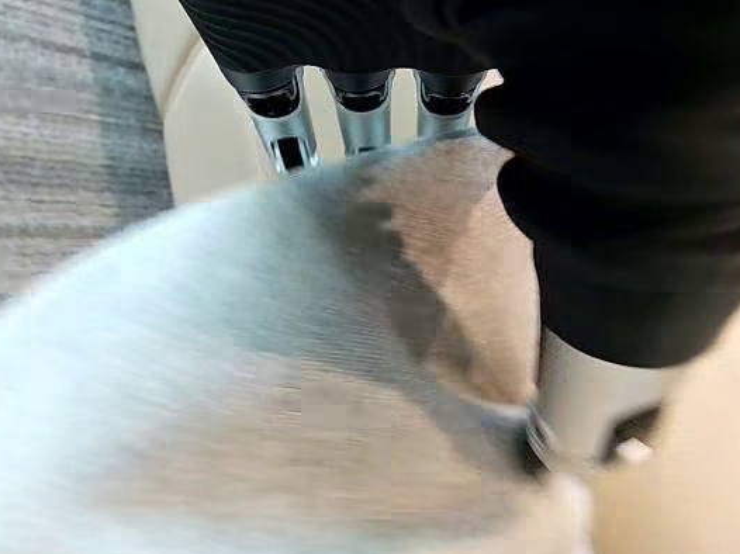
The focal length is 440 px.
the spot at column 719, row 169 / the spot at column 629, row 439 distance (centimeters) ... 6
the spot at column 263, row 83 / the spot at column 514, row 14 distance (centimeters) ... 8
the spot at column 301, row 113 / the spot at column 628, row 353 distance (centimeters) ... 10
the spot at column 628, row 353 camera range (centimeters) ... 6
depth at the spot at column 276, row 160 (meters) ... 0.14
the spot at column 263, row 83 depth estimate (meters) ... 0.11
